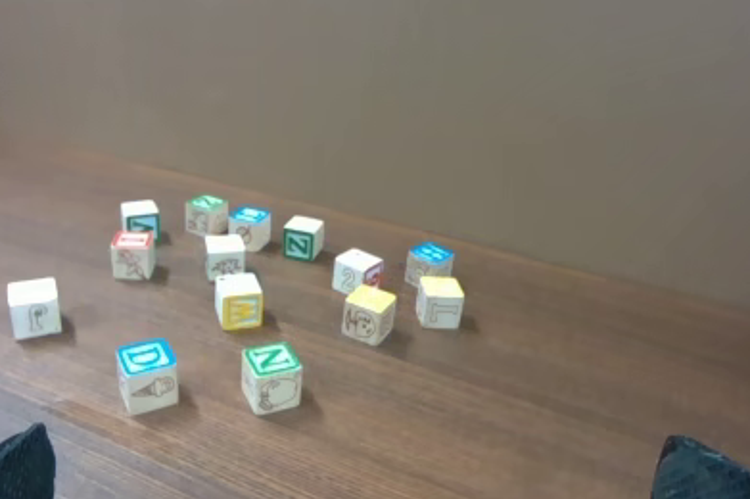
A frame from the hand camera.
Query: Of the pale numbered cube at column 29, row 294 and the pale block at column 273, row 371, which is farther away from the fingertips on the gripper?
Result: The pale numbered cube
Query: I need the aeroplane cube at column 238, row 292 at the pale numbered cube at column 29, row 294. Do I move it left or right in the picture?
Result: Left
Query: Against the aeroplane cube at column 238, row 292, is the pale block at column 273, row 371 down or up in the picture?
Result: Down
